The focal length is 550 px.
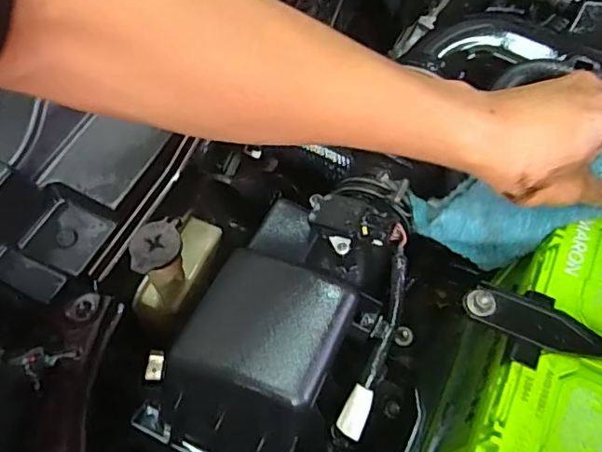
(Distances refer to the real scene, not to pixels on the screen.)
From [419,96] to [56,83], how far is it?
17.6cm

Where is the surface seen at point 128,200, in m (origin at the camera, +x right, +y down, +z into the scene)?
(-0.150, -0.021, 0.482)

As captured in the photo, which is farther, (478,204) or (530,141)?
(478,204)

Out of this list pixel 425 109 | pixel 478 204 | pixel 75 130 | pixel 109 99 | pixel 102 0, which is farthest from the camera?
pixel 75 130

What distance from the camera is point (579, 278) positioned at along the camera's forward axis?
1.133 feet

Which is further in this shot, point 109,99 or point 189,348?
point 189,348

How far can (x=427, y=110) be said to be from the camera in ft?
0.956

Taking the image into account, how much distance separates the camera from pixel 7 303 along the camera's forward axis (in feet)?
1.439

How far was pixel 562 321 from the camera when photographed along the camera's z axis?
12.72 inches

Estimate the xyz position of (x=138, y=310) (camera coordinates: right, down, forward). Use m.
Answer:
(-0.157, 0.083, 0.535)

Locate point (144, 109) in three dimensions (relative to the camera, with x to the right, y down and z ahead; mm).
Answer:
(-75, -56, 270)

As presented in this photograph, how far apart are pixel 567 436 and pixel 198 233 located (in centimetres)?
39.4

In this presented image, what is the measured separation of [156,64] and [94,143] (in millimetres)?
517

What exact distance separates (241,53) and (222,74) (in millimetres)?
13

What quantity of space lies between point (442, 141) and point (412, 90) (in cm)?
3.3

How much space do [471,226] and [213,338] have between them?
0.189 metres

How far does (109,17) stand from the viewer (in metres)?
0.234

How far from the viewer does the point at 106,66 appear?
0.247m

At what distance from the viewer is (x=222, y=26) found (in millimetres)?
252

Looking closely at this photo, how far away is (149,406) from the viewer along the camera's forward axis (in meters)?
0.403

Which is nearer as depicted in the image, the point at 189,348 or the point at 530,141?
the point at 530,141

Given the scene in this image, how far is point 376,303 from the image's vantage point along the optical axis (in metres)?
0.372

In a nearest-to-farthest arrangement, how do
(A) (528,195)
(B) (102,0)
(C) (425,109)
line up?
1. (B) (102,0)
2. (C) (425,109)
3. (A) (528,195)
